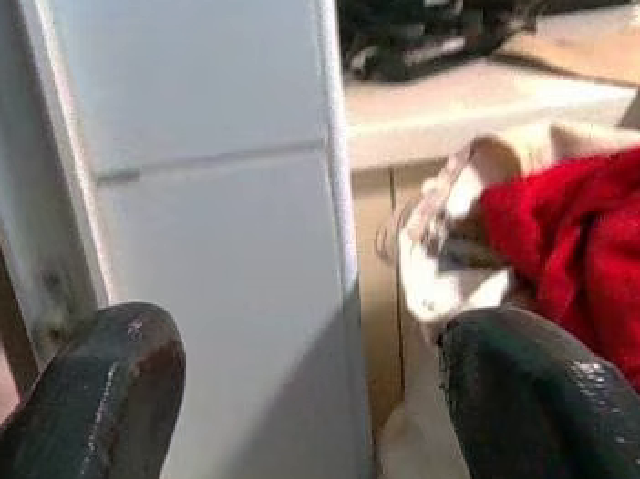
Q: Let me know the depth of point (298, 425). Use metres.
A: approximately 0.466 metres
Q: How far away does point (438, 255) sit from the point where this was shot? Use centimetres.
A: approximately 42.7 centimetres
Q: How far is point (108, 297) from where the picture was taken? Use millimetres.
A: approximately 406 millimetres
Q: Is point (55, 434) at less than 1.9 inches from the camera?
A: no
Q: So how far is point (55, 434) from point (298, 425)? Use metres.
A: approximately 0.414 metres
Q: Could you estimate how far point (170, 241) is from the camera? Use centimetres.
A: approximately 40.5 centimetres
